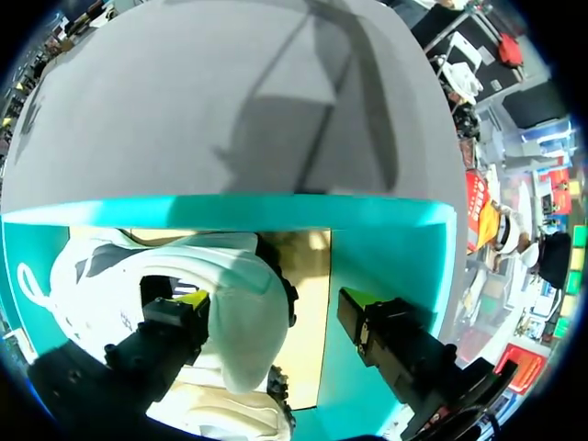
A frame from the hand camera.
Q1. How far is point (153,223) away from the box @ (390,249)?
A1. Approximately 4.2 inches

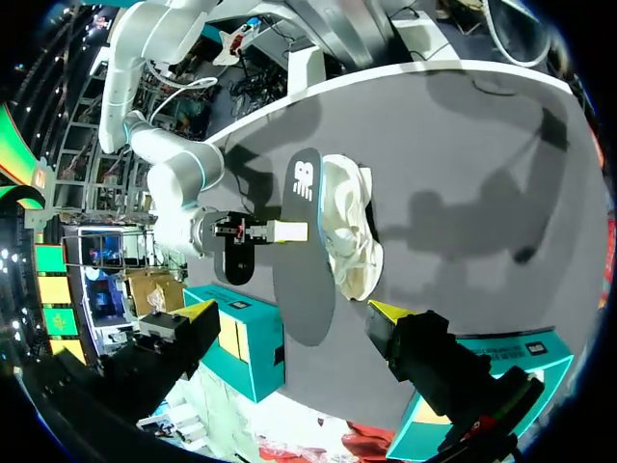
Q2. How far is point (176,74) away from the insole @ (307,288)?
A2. Approximately 200.4 inches

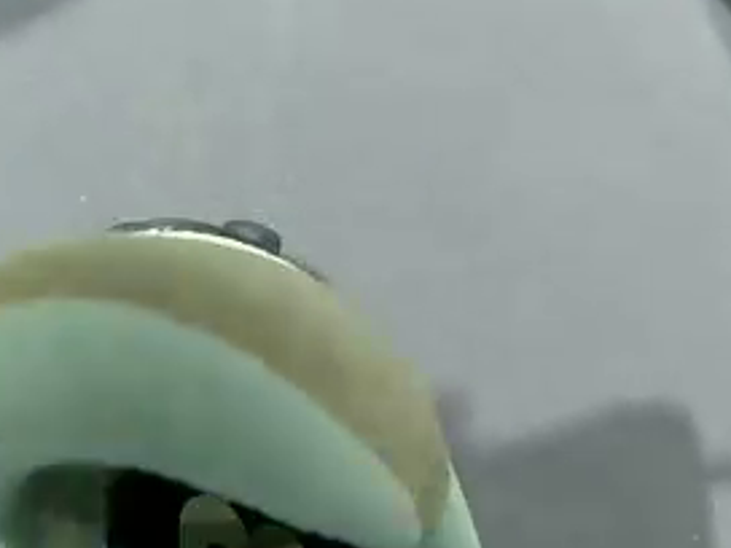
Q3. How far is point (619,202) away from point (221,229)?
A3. Approximately 5.3 inches

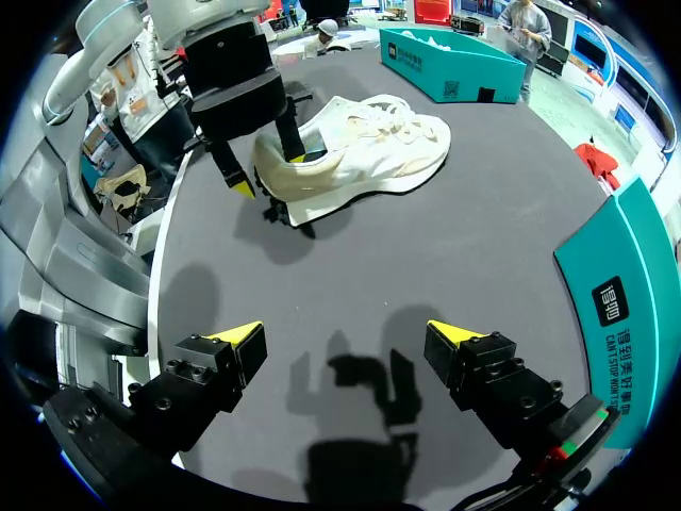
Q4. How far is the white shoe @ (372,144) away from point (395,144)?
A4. Approximately 1.3 inches

